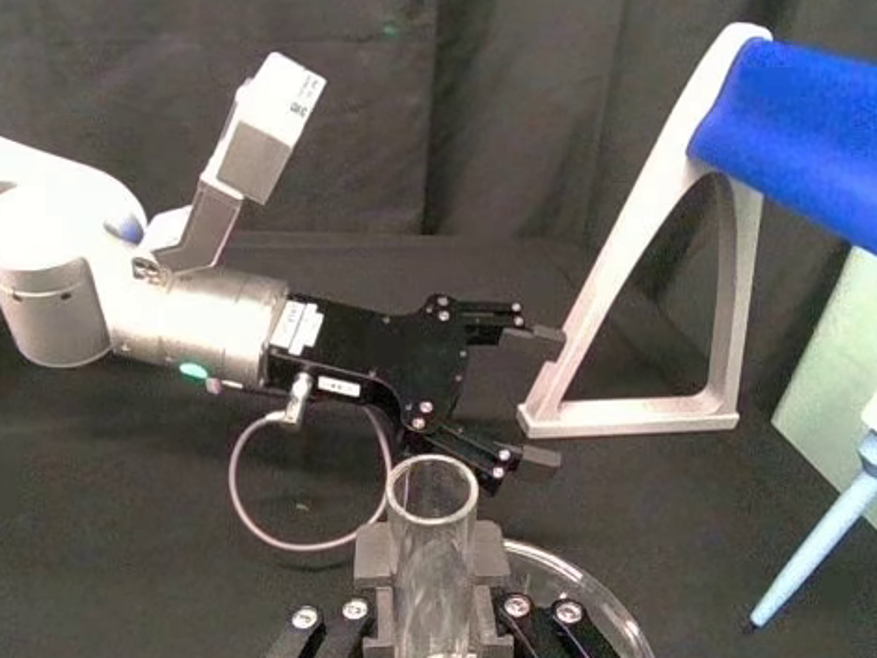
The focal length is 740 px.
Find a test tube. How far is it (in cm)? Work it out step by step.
Pixel: (431, 487)
Edge pixels: (395, 575), (470, 575)
Span in pixels = 470 - 395 = 75 px
Actual span: about 1.4 cm
Depth = focal length * actual span / span in pixels = 740 * 1.4 / 75 = 13.8 cm
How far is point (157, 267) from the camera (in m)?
0.339
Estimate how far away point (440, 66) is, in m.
0.740
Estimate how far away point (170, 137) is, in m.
0.753
